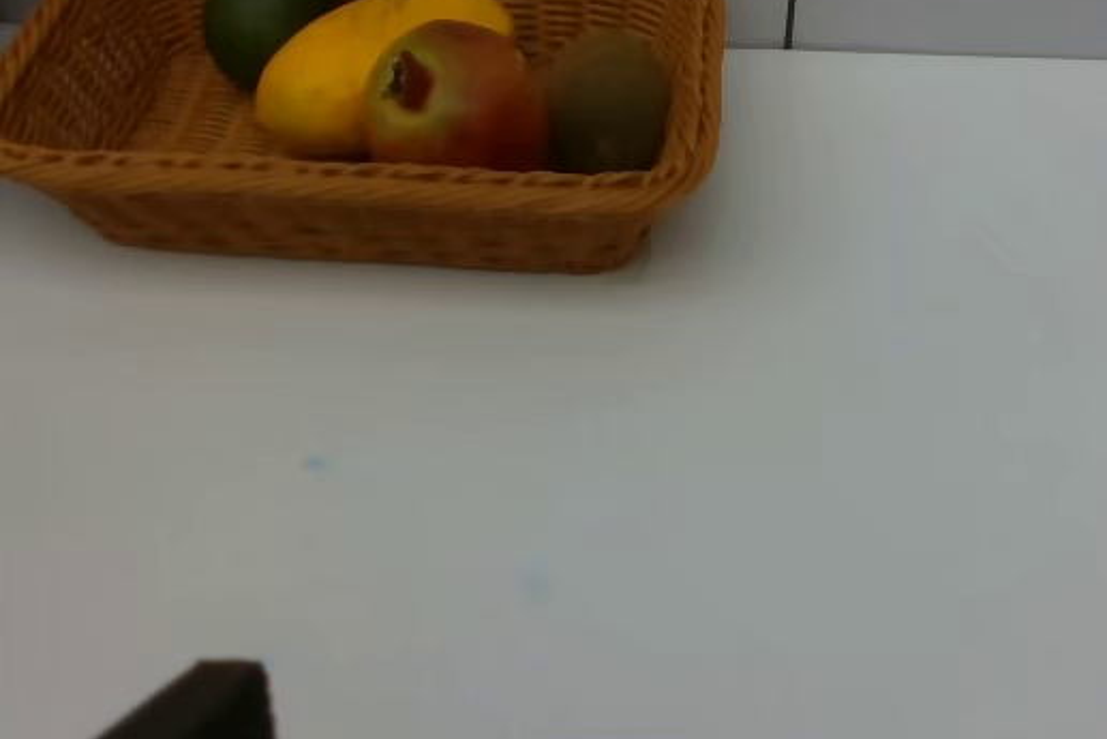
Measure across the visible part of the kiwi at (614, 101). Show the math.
Real size: about 5.2 cm
Endpoints: (549, 101), (669, 101)
Size in the image = 669 - 549 = 120 px
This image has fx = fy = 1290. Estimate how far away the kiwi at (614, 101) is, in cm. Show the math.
Depth = focal length * real size / size in the image = 1290 * 5.2 / 120 = 55.9 cm
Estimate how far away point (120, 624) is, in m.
0.434
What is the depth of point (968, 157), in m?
0.622
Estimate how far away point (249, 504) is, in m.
0.470
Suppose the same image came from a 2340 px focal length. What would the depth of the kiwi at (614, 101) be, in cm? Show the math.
Depth = focal length * real size / size in the image = 2340 * 5.2 / 120 = 101.4 cm
